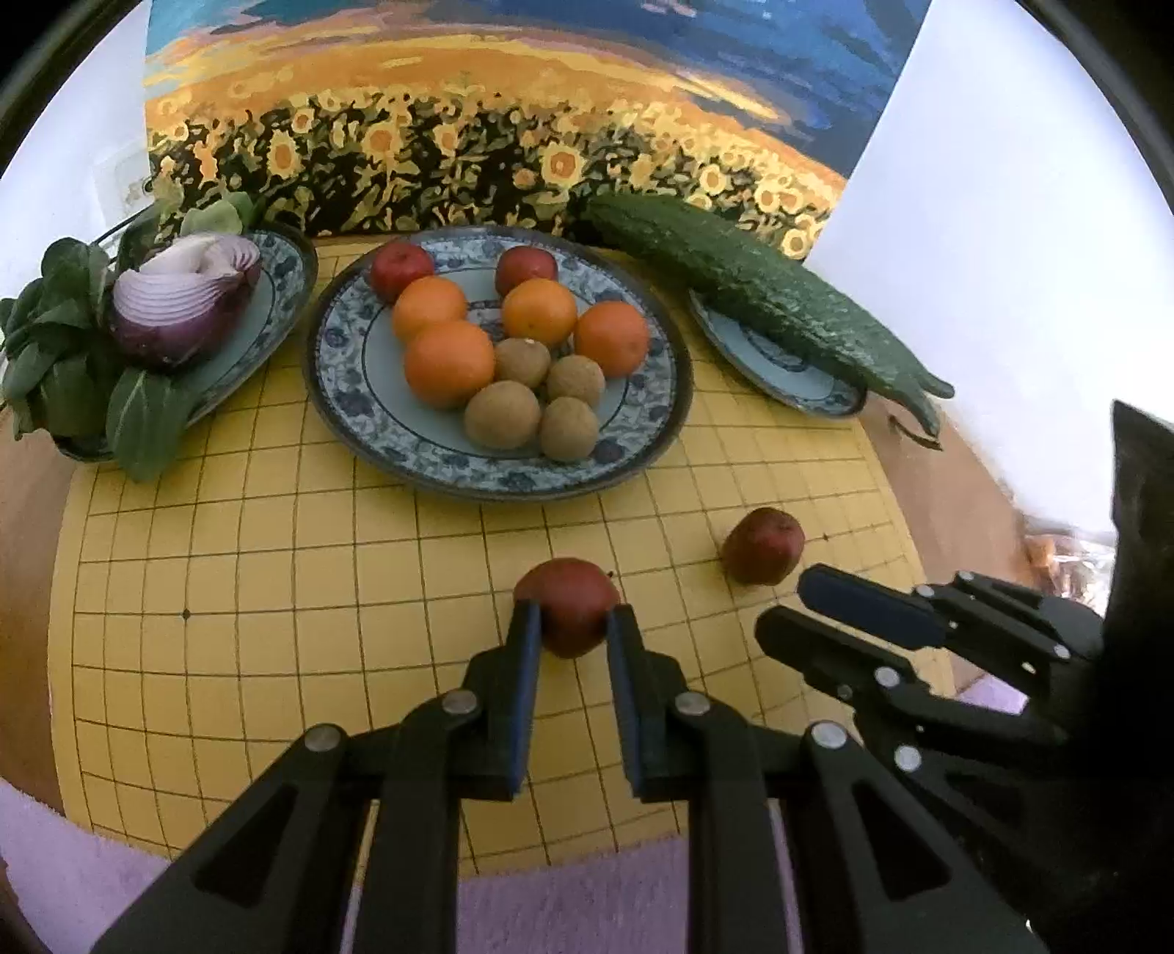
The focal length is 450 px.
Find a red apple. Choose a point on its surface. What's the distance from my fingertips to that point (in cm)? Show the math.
Where the fingertips would meet: at (566, 618), depth ≈ 13.1 cm
Red apple: at (567, 591), depth ≈ 12.1 cm
Forward = object depth - fingertip depth = 12.1 - 13.1 = -1.0 cm
Right of the fingertips ≈ 0.0 cm
Down from the fingertips ≈ -1.0 cm
Distance = √(forward² + right² + down²) = √((-1.0)² + 0.0² + (-1.0)²) = 1.4 cm
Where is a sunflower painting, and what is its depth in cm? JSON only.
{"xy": [478, 147], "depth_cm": 20.0}
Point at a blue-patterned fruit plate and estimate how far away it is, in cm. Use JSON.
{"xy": [646, 434], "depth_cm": 18.2}
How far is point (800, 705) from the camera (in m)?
0.158
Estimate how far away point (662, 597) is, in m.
0.166
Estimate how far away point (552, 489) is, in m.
0.155
